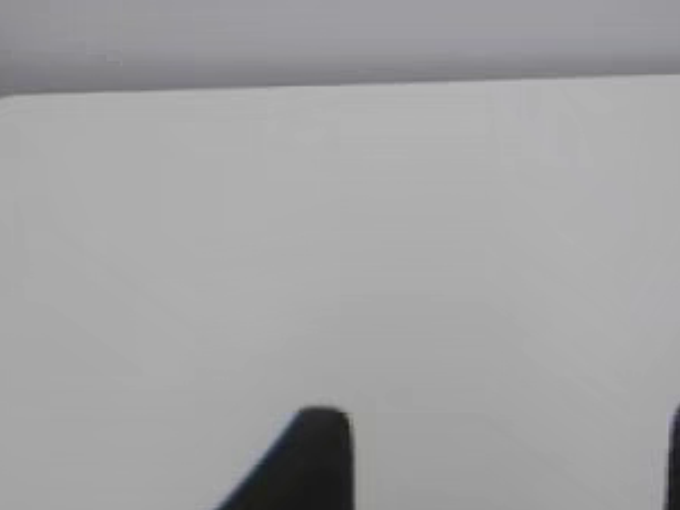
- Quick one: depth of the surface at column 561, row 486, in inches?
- 14.7 in
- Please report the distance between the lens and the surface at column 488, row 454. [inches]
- 15.2 in
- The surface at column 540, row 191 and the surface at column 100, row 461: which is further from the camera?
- the surface at column 540, row 191
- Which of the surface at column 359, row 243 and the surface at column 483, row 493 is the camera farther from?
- the surface at column 359, row 243
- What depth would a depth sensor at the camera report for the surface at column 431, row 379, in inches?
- 16.4 in
